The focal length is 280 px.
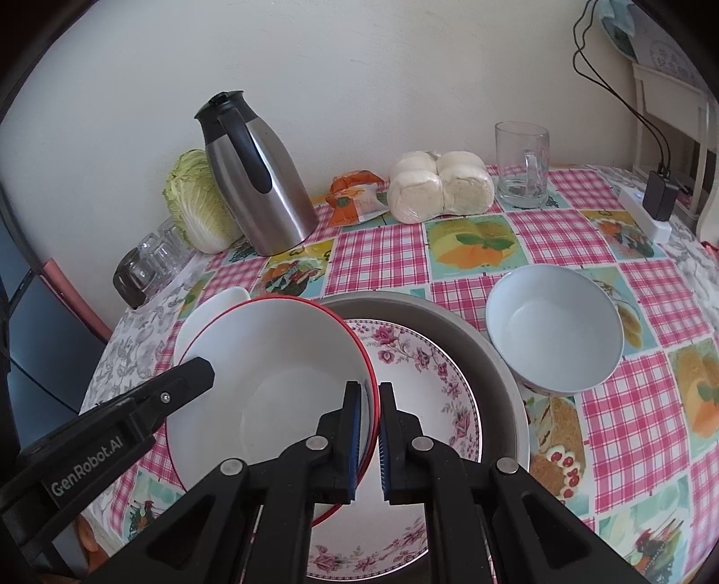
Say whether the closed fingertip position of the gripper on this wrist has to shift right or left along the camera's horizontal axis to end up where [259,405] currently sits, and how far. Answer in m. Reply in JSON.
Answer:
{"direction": "left", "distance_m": 0.065}

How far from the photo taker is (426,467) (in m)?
0.070

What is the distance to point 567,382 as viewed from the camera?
0.507ft

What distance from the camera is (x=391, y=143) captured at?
456mm

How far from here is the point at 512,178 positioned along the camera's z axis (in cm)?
30.7

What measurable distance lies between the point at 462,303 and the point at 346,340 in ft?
0.575

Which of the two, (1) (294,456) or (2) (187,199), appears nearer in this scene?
(1) (294,456)

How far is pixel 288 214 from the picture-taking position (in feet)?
1.272

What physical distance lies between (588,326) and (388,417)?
0.188 metres

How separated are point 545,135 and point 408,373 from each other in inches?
13.59

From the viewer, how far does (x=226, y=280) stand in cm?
41.8

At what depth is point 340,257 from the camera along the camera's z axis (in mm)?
357

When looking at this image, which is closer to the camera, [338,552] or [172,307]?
[338,552]

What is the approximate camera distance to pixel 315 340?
139 millimetres

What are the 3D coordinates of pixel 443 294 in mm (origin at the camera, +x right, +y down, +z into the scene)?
(81, -23, 275)

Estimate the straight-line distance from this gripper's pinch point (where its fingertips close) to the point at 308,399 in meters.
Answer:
0.041

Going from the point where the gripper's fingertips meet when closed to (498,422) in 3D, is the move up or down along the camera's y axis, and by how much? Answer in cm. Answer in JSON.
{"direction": "down", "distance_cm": 2.1}

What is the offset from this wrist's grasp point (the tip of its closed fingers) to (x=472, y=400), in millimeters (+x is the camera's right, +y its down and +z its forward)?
(60, 11, 12)

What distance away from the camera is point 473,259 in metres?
0.288

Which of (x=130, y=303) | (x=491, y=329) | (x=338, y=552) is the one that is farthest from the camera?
(x=130, y=303)

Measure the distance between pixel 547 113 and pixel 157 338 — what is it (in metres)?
0.852

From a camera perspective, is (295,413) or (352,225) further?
(352,225)

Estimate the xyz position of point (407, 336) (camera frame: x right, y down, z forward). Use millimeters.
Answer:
(29, 13, 185)

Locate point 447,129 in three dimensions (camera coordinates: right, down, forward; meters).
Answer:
(0.158, -0.355, 0.420)

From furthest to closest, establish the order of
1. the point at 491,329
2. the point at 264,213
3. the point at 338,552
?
the point at 264,213, the point at 491,329, the point at 338,552

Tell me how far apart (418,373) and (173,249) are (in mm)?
562

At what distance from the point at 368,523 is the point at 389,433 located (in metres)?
0.101
